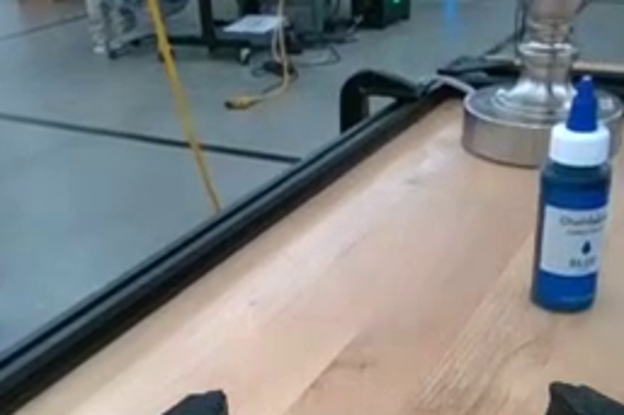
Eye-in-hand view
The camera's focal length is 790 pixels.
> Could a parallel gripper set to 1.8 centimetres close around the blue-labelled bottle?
no
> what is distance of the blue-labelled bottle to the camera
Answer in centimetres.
38.2
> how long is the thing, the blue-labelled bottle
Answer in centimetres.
11.7
